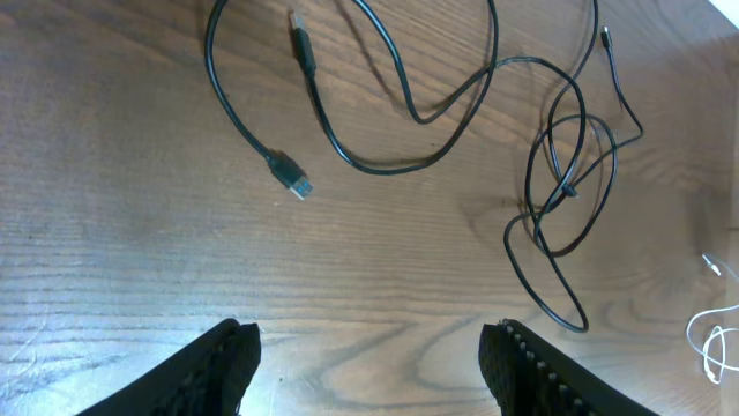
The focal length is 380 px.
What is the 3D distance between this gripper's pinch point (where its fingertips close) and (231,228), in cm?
18.8

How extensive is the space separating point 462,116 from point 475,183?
67mm

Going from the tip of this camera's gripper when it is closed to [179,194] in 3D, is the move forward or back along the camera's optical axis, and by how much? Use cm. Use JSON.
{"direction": "forward", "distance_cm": 14.4}

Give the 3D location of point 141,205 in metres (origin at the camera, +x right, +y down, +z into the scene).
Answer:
(-0.141, -0.002, 0.228)

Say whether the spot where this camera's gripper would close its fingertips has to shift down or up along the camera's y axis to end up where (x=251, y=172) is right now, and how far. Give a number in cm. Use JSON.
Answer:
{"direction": "up", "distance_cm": 5.9}

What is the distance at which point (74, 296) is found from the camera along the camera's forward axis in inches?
8.37

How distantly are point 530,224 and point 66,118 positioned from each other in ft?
1.38

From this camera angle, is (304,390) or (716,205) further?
(716,205)

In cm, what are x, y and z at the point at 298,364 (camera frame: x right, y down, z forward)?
(-5.6, 11.9, 28.5)

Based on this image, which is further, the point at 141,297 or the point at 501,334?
the point at 141,297

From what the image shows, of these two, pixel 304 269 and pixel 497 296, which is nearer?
pixel 304 269

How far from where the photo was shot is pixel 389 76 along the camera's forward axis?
0.32 m

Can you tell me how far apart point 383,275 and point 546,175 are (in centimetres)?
24.6

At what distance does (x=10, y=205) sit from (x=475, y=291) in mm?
359

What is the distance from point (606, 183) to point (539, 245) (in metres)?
0.17

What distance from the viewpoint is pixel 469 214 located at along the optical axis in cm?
37.4

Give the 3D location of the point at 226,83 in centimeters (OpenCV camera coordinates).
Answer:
(-9.8, -8.4, 25.1)

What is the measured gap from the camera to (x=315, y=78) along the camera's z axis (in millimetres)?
284

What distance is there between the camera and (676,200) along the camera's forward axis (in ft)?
2.06

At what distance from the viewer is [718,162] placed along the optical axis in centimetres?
72.5

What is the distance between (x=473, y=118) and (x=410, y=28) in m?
0.11

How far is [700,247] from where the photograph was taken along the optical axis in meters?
0.69

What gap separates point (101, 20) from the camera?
8.45 inches

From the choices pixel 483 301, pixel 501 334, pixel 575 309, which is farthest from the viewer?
pixel 575 309

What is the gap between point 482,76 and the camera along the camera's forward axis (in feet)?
1.25

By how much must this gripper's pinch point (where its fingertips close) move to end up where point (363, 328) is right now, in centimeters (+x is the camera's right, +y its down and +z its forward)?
(-0.7, 6.7, 21.9)

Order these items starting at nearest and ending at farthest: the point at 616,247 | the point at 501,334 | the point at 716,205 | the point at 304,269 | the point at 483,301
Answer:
the point at 501,334 → the point at 304,269 → the point at 483,301 → the point at 616,247 → the point at 716,205
